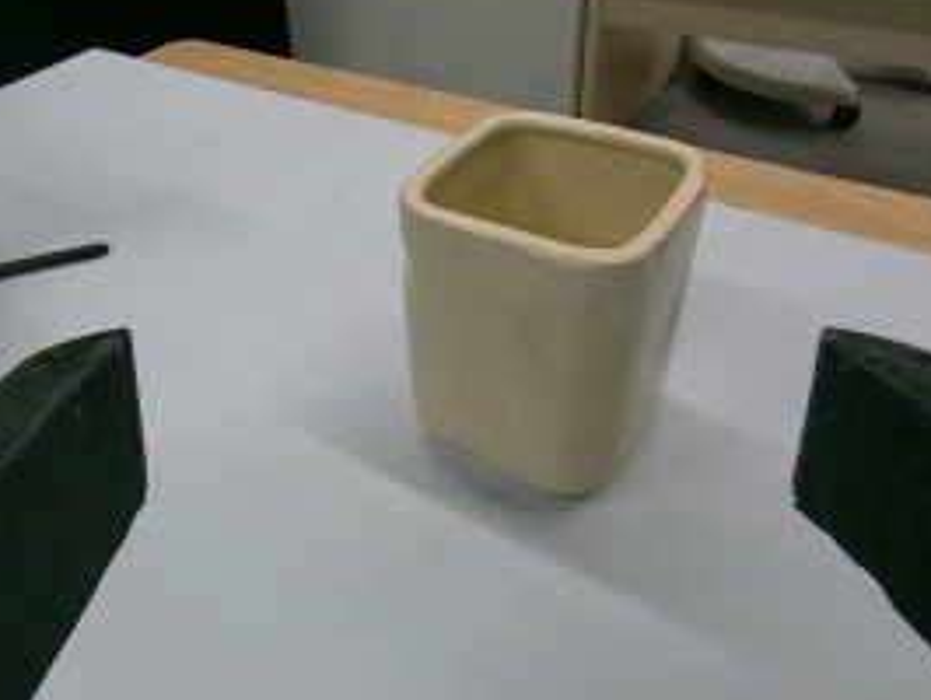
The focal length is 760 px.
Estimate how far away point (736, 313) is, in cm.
34.6
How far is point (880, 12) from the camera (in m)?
1.220
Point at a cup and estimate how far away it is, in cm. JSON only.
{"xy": [554, 295], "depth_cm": 21.3}
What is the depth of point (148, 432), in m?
0.312
